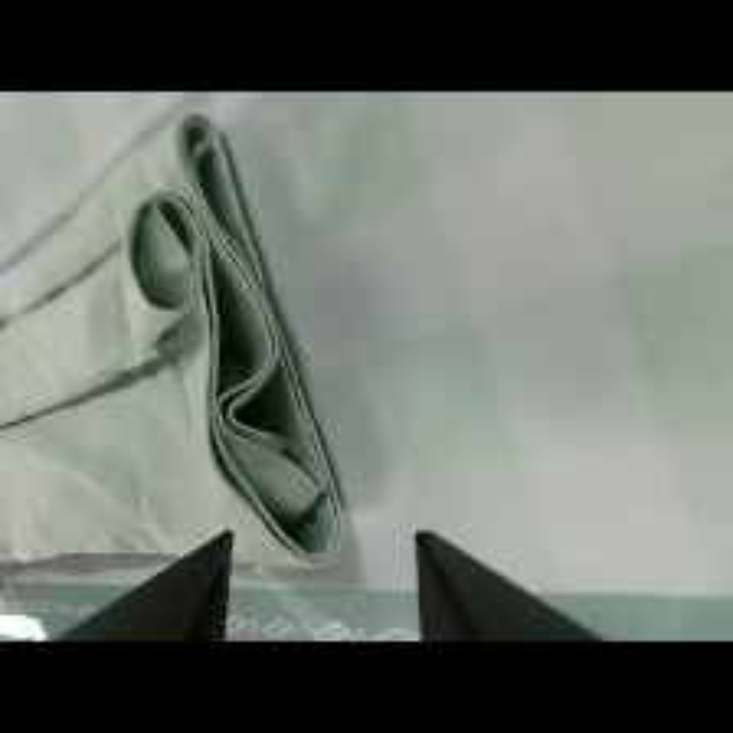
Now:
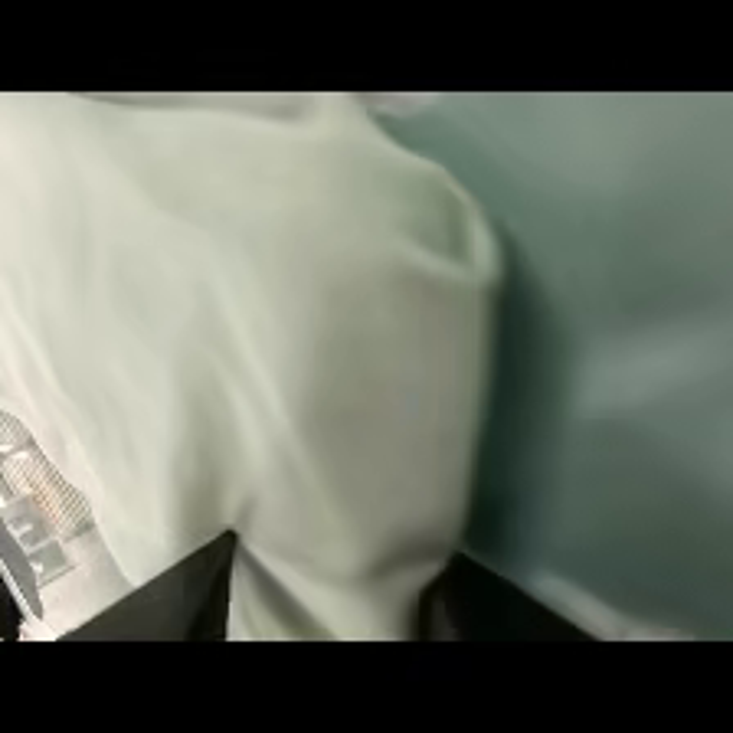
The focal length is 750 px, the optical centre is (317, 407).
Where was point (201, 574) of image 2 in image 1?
on the gripper
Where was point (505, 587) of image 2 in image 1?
on the gripper
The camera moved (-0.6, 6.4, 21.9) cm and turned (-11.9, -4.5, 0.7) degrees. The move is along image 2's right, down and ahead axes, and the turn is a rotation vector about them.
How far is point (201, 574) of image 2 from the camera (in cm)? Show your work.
Match in image 1: it moves with the camera, so can't triangulate
Depth by eye ~ 16.2 cm
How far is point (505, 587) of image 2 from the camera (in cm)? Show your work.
Match in image 1: it moves with the camera, so can't triangulate
Depth by eye ~ 15.2 cm
